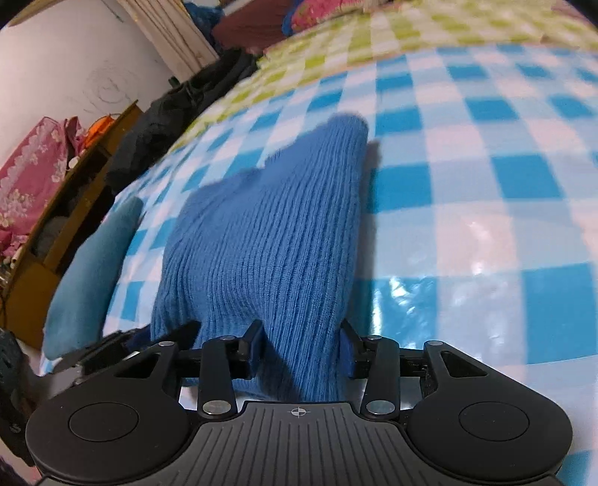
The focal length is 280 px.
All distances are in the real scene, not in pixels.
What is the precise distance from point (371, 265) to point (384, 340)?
0.100m

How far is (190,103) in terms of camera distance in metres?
0.754

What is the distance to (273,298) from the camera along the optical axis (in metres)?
0.153

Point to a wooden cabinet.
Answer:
[56, 239]

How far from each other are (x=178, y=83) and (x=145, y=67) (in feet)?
1.141

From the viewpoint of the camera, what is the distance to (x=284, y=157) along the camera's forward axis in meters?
0.248

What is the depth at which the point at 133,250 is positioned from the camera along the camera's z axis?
428 mm

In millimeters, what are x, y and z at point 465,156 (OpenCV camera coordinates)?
(142, -88, 197)

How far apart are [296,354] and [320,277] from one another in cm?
4.7

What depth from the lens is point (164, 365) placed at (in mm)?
70

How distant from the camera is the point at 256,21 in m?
1.460

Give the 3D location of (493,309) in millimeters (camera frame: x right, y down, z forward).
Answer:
(113, 29, 132)

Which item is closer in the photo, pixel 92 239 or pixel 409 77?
pixel 409 77

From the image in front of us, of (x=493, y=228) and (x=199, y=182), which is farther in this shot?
(x=199, y=182)

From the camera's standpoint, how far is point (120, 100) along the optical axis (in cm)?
152.4

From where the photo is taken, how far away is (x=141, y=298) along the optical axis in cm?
31.5

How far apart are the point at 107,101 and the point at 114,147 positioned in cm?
79.3
